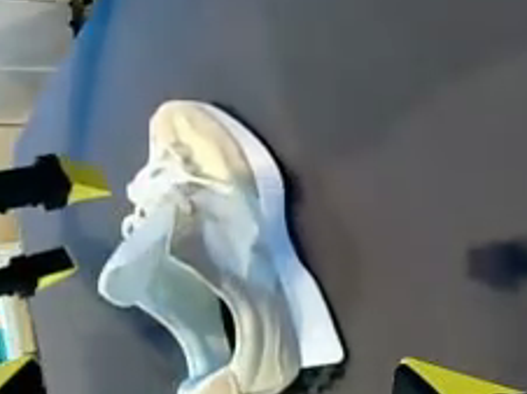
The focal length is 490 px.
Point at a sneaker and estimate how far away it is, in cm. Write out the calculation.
Location: (206, 257)
Opposite edges: (101, 294), (288, 228)
Span in pixels = sqrt((288 - 101)^2 + (294 - 228)^2) = 198 px
Physical span: about 15.4 cm
Distance from the camera = focal length * physical span / span in pixels = 490 * 15.4 / 198 = 38.1 cm
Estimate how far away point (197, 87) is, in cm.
51.3
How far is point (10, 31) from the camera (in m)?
2.480
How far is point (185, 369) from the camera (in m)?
0.554
